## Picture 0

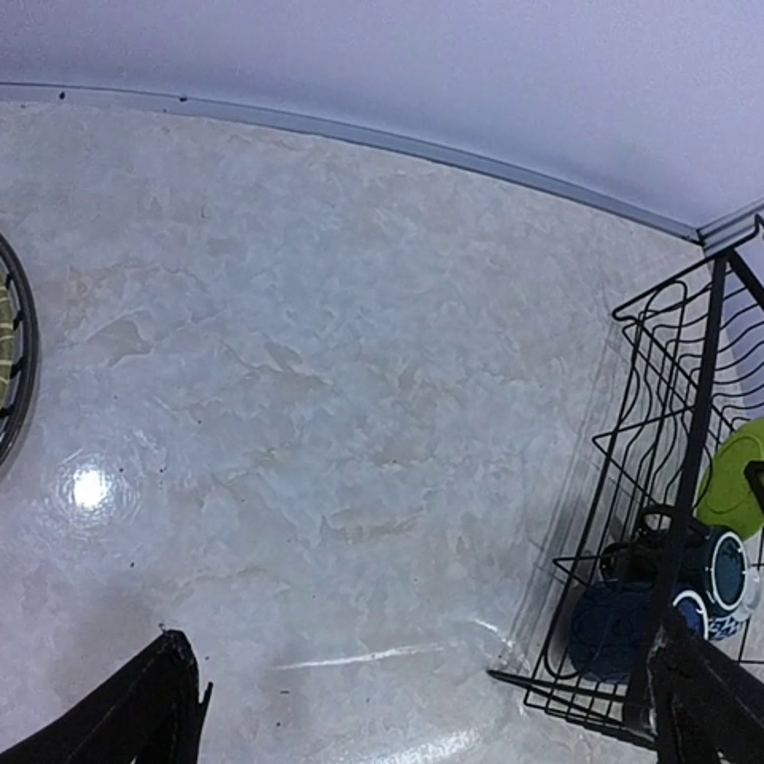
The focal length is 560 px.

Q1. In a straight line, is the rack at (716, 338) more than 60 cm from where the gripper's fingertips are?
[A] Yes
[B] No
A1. B

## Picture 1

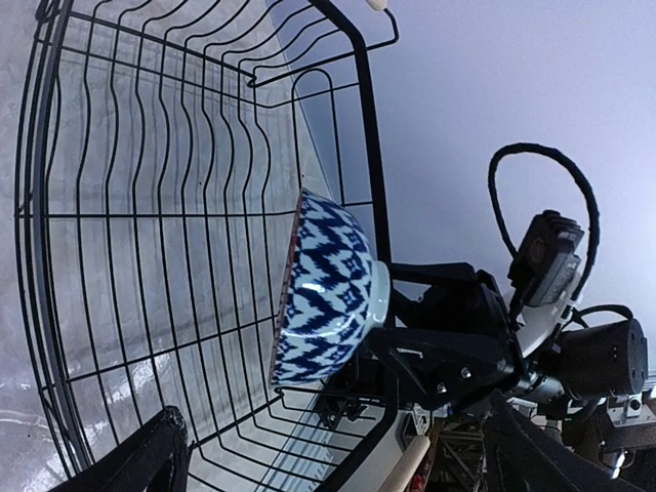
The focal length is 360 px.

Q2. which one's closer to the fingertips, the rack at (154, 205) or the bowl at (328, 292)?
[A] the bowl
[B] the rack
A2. A

